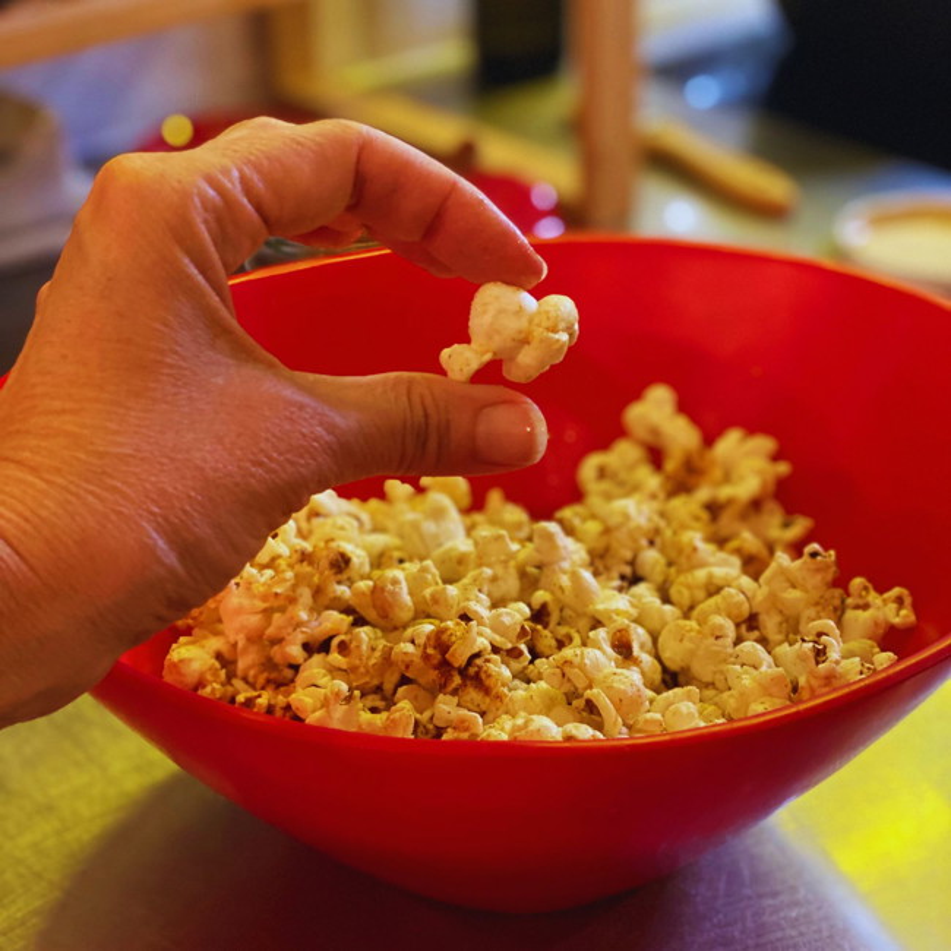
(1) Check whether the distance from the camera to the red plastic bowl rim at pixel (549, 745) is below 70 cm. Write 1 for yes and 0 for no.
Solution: 1
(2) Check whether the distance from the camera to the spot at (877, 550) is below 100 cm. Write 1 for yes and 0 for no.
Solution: 1
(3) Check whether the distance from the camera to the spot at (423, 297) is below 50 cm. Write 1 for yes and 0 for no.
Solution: 0
